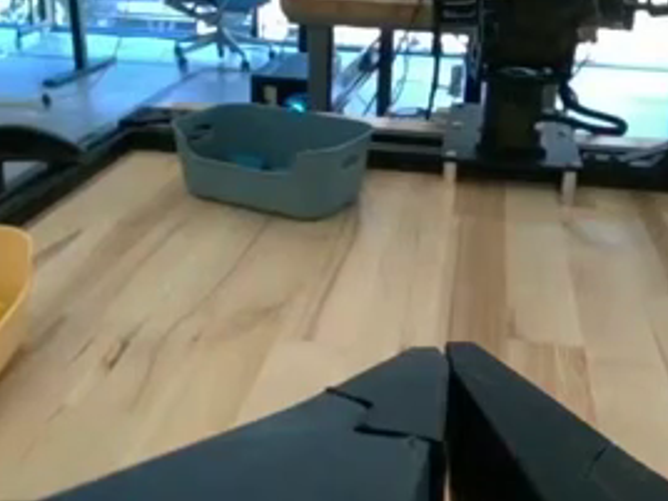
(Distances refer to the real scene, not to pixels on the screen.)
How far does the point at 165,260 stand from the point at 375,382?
0.48 m

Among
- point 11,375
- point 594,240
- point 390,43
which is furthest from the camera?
point 390,43

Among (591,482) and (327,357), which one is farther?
(327,357)

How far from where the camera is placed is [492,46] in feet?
2.25

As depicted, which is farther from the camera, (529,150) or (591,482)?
(529,150)

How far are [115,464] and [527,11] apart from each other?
38.0 cm

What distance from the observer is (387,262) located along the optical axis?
0.57 metres

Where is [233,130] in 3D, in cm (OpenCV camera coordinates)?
(-8.9, -10.7, 72.1)

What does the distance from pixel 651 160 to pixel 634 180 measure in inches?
1.04

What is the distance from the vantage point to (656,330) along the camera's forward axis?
0.48 meters

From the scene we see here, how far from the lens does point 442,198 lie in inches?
26.98

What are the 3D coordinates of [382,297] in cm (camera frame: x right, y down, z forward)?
(3.2, 3.0, 51.7)

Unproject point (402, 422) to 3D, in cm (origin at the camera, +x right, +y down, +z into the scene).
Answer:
(0.7, 1.7, 8.0)

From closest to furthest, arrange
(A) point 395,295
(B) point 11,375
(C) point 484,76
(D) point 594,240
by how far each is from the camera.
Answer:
(B) point 11,375 < (A) point 395,295 < (D) point 594,240 < (C) point 484,76

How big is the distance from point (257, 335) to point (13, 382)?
132 millimetres

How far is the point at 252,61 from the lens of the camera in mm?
4629

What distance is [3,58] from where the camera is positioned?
15.477 ft

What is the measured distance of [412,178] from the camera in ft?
2.40

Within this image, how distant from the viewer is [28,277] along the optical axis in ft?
1.42

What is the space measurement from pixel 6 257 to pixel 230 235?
181mm

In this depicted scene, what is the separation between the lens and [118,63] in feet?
15.68

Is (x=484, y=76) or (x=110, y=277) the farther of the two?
(x=484, y=76)

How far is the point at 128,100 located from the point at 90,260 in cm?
368.7
